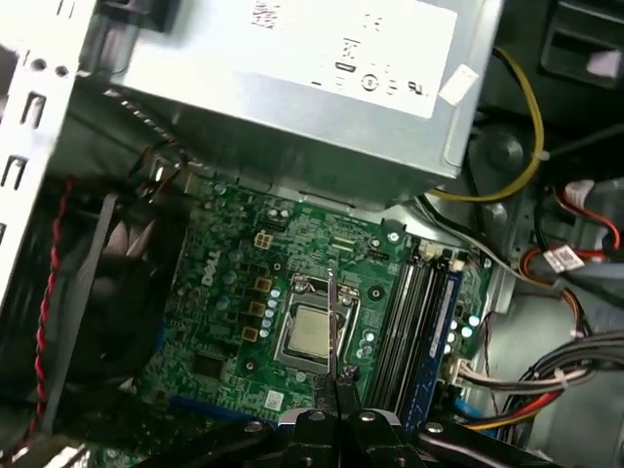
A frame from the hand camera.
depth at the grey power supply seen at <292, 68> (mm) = 144
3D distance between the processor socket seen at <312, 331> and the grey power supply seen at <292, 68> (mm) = 186
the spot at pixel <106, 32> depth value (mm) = 139
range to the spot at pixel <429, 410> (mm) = 266
